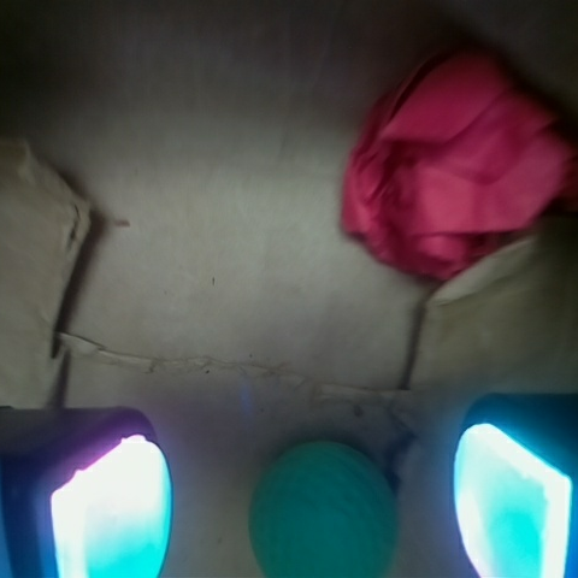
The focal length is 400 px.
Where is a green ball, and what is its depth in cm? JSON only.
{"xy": [323, 512], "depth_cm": 9.1}
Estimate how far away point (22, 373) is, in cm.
10.9
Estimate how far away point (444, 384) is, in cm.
11.8
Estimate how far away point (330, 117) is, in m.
0.108
